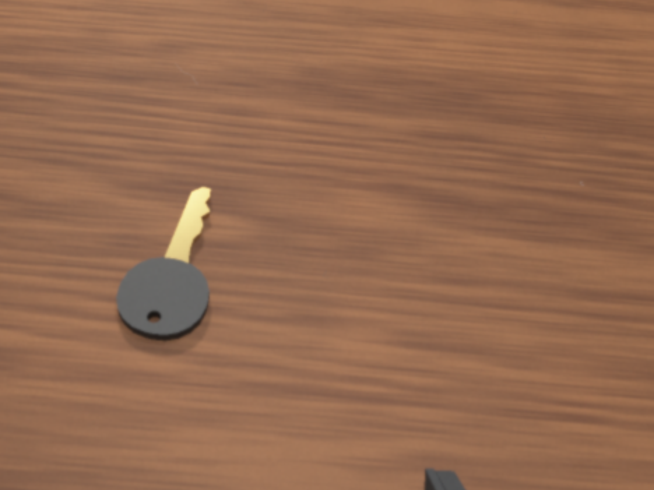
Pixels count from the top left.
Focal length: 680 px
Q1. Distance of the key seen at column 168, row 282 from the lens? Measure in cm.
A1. It's roughly 19.2 cm from the lens.

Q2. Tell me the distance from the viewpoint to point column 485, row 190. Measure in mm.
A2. Point column 485, row 190 sits about 238 mm away.

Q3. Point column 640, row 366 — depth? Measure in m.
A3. It's roughly 0.204 m from the lens.

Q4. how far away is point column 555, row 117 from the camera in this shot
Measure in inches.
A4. 10.5 in.

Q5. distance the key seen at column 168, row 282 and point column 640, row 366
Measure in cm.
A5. Straight line: 13.8 cm.

